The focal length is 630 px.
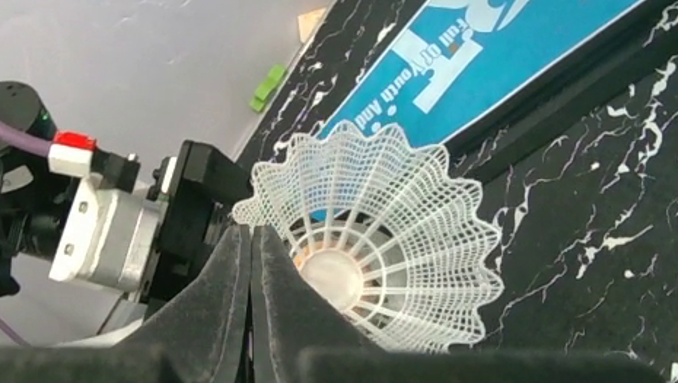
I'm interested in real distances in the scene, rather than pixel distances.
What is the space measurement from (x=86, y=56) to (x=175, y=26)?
116mm

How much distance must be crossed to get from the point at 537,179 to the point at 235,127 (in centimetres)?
45.5

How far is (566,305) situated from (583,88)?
0.604ft

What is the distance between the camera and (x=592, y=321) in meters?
0.491

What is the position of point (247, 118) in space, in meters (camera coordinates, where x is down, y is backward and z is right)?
(-0.103, -0.878, -0.131)

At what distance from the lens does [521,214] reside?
0.553 metres

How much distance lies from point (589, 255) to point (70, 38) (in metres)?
0.569

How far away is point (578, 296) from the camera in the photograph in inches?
19.81

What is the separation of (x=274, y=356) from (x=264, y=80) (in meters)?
0.798

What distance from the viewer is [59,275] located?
0.893 feet

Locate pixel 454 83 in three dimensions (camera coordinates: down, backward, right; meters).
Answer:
(-0.105, -0.625, 0.109)

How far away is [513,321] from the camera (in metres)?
0.526

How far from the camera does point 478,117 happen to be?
0.594 metres

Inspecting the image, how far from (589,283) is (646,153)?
10.8cm

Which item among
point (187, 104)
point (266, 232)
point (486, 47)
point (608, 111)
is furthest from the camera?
point (187, 104)

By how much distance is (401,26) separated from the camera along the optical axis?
718 mm

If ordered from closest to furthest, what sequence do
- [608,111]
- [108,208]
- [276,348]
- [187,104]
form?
[276,348]
[108,208]
[608,111]
[187,104]

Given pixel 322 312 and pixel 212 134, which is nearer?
pixel 322 312

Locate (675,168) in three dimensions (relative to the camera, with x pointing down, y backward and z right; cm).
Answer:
(-1.8, -49.1, 24.3)

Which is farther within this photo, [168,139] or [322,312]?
[168,139]

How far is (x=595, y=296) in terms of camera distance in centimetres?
49.6

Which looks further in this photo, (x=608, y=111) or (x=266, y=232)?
(x=608, y=111)

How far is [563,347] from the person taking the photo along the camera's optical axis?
497 millimetres
